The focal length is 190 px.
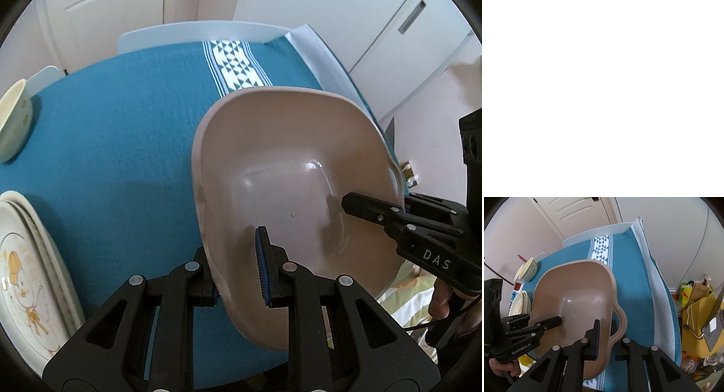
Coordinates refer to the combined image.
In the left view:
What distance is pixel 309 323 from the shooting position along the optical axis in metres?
0.048

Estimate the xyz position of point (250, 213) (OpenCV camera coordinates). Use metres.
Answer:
(0.006, 0.016, 0.139)

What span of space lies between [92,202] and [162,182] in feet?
0.189

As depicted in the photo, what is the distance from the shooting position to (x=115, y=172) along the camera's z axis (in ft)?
0.372

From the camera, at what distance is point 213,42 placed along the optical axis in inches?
7.42

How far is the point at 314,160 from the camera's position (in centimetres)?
15.3

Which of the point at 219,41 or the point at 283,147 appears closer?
the point at 283,147

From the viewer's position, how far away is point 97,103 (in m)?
0.125

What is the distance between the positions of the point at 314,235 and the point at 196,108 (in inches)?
5.82

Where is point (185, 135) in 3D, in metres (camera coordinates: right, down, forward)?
(-0.044, -0.044, 0.136)

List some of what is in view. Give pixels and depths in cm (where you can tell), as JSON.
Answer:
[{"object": "cream bowl", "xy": [13, 118]}, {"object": "blue tablecloth", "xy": [121, 126], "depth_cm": 12.5}]

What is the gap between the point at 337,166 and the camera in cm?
14.6

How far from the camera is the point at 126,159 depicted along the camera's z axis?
0.388 ft

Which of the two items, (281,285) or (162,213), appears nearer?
(281,285)

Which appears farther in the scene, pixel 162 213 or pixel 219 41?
pixel 219 41

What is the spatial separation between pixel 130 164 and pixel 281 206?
0.121 metres

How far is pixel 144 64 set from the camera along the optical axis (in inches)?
6.00

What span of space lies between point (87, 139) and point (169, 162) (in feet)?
0.280
